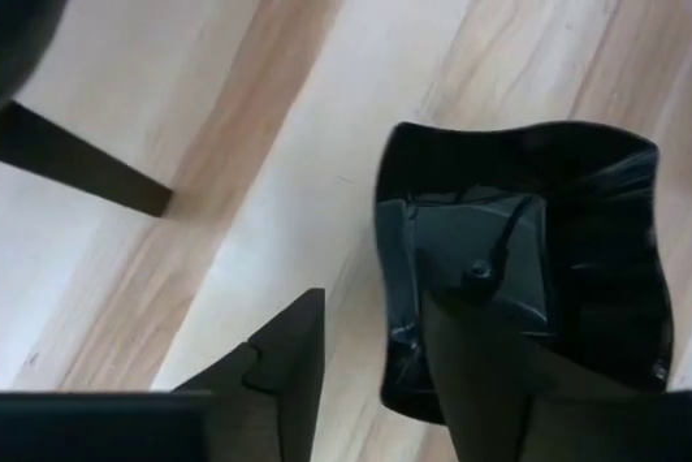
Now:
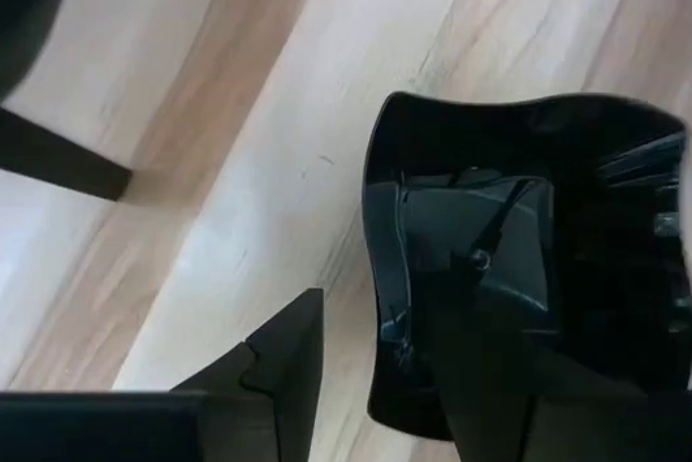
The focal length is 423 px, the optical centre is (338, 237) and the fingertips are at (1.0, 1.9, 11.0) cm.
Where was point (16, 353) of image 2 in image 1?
[70, 351]
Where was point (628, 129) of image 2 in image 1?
[606, 151]
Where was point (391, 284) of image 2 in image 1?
[399, 292]
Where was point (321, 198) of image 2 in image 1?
[339, 213]
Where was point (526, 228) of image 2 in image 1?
[525, 240]
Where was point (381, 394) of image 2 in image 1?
[391, 390]
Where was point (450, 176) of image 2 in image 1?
[455, 193]
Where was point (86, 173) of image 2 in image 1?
[131, 191]
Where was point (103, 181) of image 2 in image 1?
[147, 198]
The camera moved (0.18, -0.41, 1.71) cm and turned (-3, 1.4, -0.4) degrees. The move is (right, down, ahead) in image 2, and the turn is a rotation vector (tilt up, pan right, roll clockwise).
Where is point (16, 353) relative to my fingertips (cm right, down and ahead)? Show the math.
Same point in image 1: (70, 351)
Lens distortion: small
Corrected for the turn = (70, 351) rotated by (3, -1.4, 0.4) degrees = (58, 327)
Disparity in x = 58 - 16 = 42 px
Pixels from centre = 58 - 338 = -280 px
Depth = (focal length * move right - pixels from centre * move ahead) / disparity = (423 * 0.18 - (-280) * 1.71) / 42 = (76.14 - (-478.8)) / 42 = 554.94 / 42 = 13.2 cm
Right of the camera ≈ -10.2 cm
Down from the camera ≈ 3.7 cm
Offset = (right, down, depth) - fingertips = (-10.2, 3.7, 13.2) - (1.0, 1.9, 11.0) = (-11.2, 1.8, 2.2) cm
Between the fingers? no
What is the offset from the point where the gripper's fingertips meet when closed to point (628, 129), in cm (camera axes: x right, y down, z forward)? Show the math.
Same point in image 1: (606, 151)
Lens distortion: small
Corrected for the turn = (606, 151) rotated by (3, -1.4, 0.4) degrees = (595, 131)
Disparity in x = 595 - 628 = -33 px
Pixels from centre = 595 - 338 = 257 px
Depth = (focal length * move right - pixels from centre * move ahead) / disparity = (423 * 0.18 - 257 * 1.71) / (-33) = (76.14 - 439.47) / (-33) = -363.33 / (-33) = 11.0 cm
Right of the camera ≈ 7.7 cm
Down from the camera ≈ -2.8 cm
Offset = (right, down, depth) - fingertips = (7.7, -2.8, 11.0) - (1.0, 1.9, 11.0) = (6.7, -4.7, 0.0) cm
Between the fingers? no
